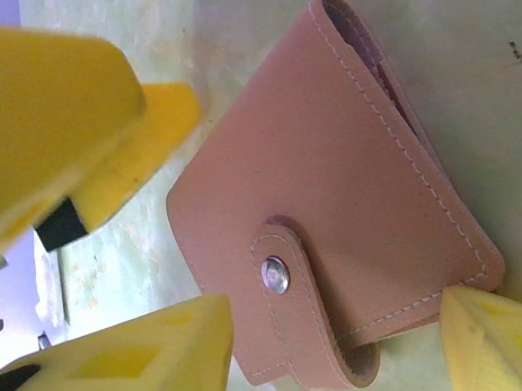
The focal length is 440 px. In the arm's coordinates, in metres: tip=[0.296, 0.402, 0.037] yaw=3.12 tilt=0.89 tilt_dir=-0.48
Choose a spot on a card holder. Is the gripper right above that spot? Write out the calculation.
Card holder: pixel (325, 218)
Going straight down, the gripper lands at: (369, 296)
Error right in the picture: about -0.011 m
Error up in the picture: about 0.017 m
Picture right, in the arm's axes = (cos(yaw), sin(yaw)) = (cos(3.12), sin(3.12)) = (-1.000, 0.022)
Picture up, in the arm's axes = (-sin(yaw), cos(yaw)) = (-0.022, -1.000)
Move = error right * picture right + error up * picture up = -0.011 * (-1.000, 0.022) + 0.017 * (-0.022, -1.000) = (0.011, -0.017) m
New position = tip + move = (0.296, 0.402) + (0.011, -0.017) = (0.307, 0.385) m
Distance to move = sqrt(0.011^2 + (-0.017)^2) = 0.02025 m
Lined up (within 0.02 m)? 0.02025 >= 0.02, so no
